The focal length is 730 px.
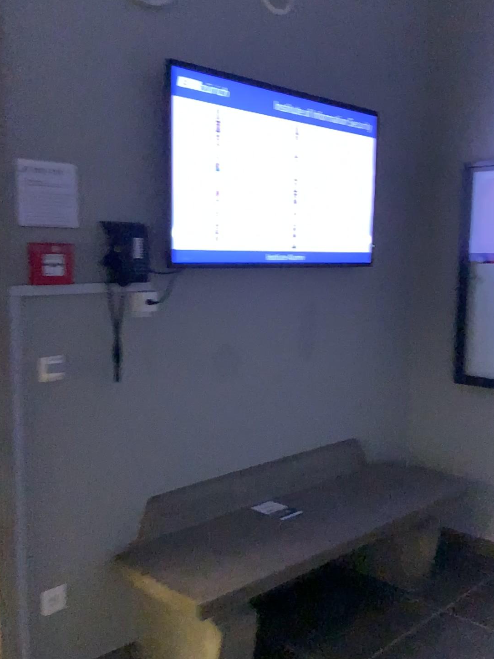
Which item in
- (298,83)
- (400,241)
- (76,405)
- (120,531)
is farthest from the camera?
(400,241)

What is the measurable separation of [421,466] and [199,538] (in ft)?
5.22

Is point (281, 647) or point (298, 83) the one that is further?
point (298, 83)

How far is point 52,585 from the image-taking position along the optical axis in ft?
8.22

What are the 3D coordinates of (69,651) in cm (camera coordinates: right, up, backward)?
(-63, -113, -259)

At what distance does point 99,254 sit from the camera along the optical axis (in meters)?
2.49

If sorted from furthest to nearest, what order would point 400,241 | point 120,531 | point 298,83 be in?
point 400,241, point 298,83, point 120,531

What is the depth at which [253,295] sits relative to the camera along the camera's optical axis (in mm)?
3081

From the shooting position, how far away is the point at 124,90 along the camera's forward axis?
8.29 feet

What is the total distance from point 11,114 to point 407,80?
224cm

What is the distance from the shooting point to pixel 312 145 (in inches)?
124

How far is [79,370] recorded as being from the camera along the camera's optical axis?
250 centimetres

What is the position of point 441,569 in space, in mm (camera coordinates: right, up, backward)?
(944, -1159, -3502)

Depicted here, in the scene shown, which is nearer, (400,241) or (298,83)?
(298,83)

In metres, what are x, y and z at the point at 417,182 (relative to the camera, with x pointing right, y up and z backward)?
(0.91, 0.78, -3.83)

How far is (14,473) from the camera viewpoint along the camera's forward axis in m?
2.33

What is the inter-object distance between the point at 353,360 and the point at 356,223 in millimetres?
689

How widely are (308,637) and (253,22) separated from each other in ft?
8.14

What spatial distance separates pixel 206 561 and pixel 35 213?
1.30 metres

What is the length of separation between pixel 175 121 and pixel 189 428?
118 cm

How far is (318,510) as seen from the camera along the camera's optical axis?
10.0 ft

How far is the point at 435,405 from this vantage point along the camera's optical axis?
3890 mm

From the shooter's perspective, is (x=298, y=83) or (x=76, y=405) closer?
(x=76, y=405)
